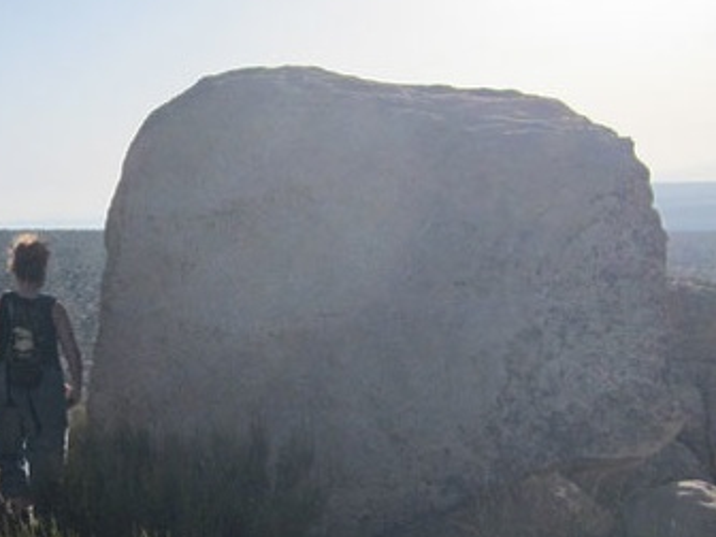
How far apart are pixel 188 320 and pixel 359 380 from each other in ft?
3.70

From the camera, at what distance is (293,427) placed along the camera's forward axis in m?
7.54

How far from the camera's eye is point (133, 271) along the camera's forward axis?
8.21m

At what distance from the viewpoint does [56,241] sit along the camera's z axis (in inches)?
2538

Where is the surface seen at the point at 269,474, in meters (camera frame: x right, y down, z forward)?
(-0.49, 1.14, 7.22)

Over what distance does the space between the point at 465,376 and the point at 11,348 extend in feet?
8.36

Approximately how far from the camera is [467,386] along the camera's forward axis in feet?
24.6

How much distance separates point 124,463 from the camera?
689cm

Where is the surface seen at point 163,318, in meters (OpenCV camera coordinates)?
(-1.20, 0.31, 8.00)

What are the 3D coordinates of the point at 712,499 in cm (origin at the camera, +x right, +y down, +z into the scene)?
(191, 126, 738)

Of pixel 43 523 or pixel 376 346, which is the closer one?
pixel 43 523

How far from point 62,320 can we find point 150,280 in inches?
53.7

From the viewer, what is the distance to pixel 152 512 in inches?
253

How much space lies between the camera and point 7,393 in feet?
22.2

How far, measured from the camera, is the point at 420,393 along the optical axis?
7523 millimetres

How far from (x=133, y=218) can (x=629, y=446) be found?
10.9 feet

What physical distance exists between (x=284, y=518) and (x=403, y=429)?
1080 mm

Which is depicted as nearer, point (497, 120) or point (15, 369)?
point (15, 369)

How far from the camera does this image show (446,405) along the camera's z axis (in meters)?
7.47

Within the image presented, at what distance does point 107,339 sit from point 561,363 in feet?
9.15

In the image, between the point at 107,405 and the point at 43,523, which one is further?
the point at 107,405
